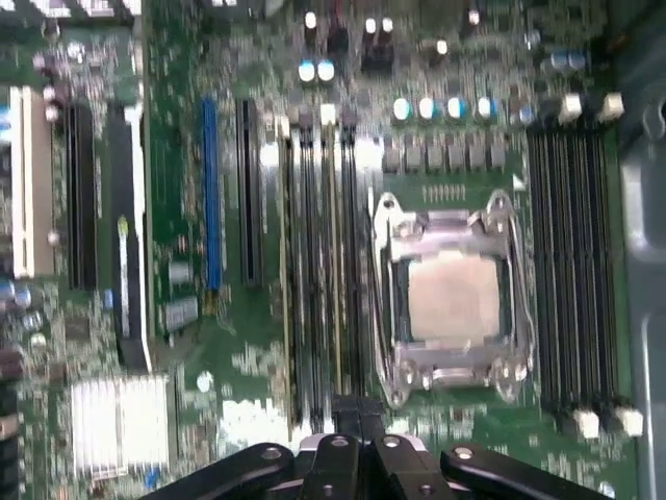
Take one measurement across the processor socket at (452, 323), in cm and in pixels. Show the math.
True size ≈ 8.5 cm
Opposite edges: (448, 210), (455, 386)
Apparent size = √((455 - 448)² + (386 - 210)²) = 176 px
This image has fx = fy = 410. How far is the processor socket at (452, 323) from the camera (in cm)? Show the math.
Distance from the camera = focal length · true size / apparent size = 410 · 8.5 / 176 = 19.8 cm
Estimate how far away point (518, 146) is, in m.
0.206
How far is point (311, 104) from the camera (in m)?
0.205
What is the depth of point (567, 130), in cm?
20.1
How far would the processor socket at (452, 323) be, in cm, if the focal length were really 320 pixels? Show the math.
Distance from the camera = focal length · true size / apparent size = 320 · 8.5 / 176 = 15.5 cm
